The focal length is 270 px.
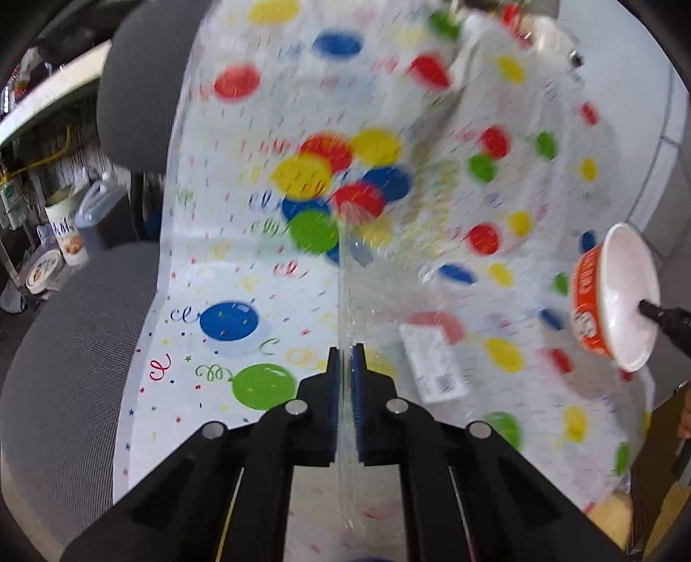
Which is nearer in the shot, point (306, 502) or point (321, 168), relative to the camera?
point (306, 502)

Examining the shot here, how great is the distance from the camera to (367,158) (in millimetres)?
232

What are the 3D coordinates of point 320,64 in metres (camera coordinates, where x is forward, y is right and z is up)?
(0.179, -0.023, 0.209)

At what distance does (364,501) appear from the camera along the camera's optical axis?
0.379 ft

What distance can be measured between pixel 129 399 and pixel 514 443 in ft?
0.932

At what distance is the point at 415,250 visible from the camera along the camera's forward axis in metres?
0.294

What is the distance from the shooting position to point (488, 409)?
0.164 meters

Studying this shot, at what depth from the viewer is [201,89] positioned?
0.574ft

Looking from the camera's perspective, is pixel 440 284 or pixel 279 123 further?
pixel 440 284

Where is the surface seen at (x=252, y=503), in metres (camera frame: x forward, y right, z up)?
(0.041, -0.020, -0.045)

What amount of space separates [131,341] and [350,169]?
0.254 metres

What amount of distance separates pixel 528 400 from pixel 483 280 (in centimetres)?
15.8

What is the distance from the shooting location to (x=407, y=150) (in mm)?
228

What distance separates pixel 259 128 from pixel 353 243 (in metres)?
0.150

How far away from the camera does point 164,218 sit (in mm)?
209

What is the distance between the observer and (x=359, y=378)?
0.094 metres

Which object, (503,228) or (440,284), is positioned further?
(503,228)

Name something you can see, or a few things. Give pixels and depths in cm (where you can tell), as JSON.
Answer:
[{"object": "balloon-print plastic cover", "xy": [225, 277], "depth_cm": 23.4}, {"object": "clear plastic wrapper", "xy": [410, 303]}, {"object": "jug", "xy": [101, 210]}, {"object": "white barcode label", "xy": [434, 365]}]
